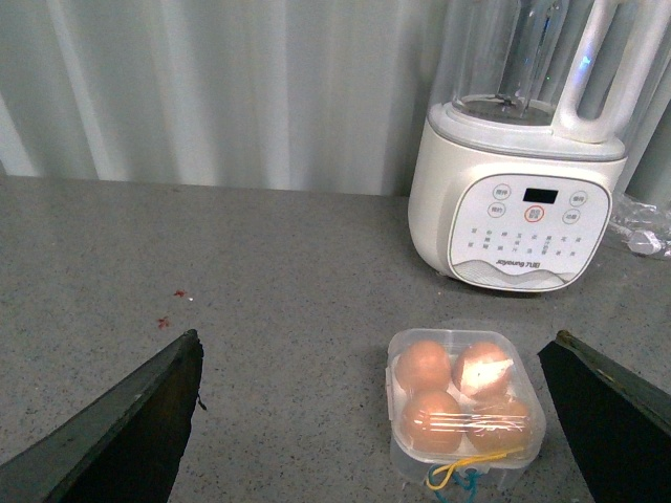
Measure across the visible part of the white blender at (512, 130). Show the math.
True span ≈ 19.9 cm
Edges: (428, 113), (625, 153)
Span in the image = sqrt((625 - 428)^2 + (153 - 113)^2) = 201 px
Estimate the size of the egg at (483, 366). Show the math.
True span ≈ 4.4 cm
Edges: (474, 399), (490, 343)
Span in the image = sqrt((490 - 474)^2 + (399 - 343)^2) = 58 px
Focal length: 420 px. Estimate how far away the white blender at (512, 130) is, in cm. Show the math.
Distance from the camera = focal length * true span / span in the image = 420 * 19.9 / 201 = 41.6 cm
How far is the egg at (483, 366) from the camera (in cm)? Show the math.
Distance from the camera = focal length * true span / span in the image = 420 * 4.4 / 58 = 31.9 cm
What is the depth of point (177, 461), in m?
0.088
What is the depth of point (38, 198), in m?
0.629
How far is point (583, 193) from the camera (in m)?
0.393
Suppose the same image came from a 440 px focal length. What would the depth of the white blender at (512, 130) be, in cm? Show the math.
Distance from the camera = focal length * true span / span in the image = 440 * 19.9 / 201 = 43.6 cm
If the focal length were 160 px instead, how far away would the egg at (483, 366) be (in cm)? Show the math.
Distance from the camera = focal length * true span / span in the image = 160 * 4.4 / 58 = 12.1 cm
